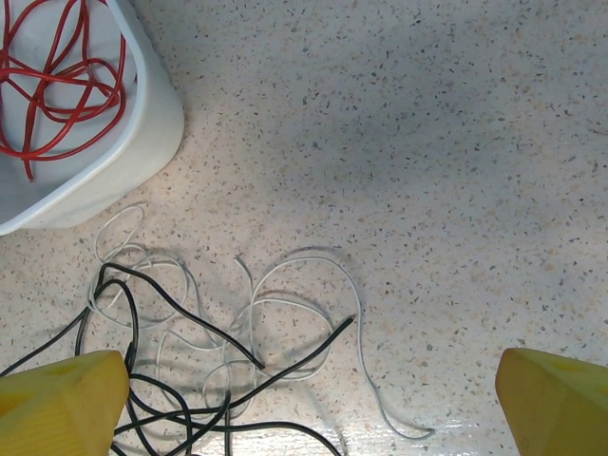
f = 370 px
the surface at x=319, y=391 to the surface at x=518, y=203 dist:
16.4cm
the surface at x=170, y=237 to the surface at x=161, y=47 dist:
14.5cm
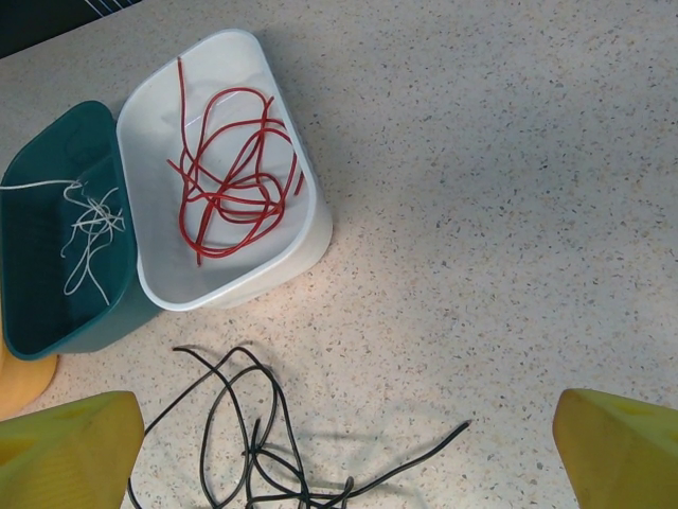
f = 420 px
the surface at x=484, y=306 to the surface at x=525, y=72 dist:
19.2cm
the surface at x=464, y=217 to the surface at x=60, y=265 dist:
42.6cm
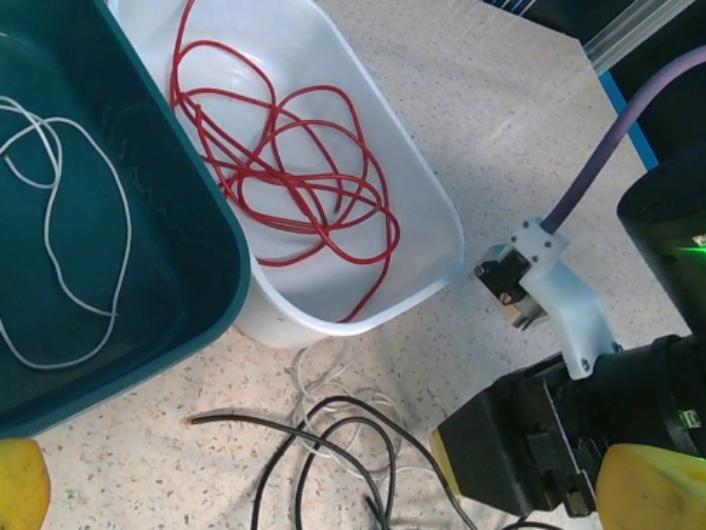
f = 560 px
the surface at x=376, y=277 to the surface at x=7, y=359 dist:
22.9cm
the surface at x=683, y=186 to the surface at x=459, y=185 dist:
30.3cm
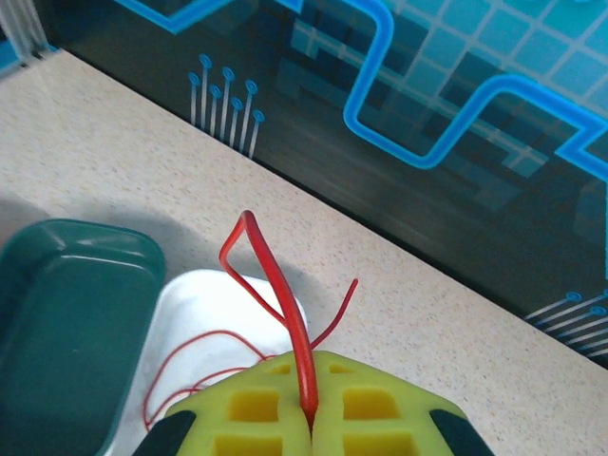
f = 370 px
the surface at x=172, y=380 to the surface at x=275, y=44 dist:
40.1cm
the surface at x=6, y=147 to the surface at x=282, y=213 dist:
38.9cm
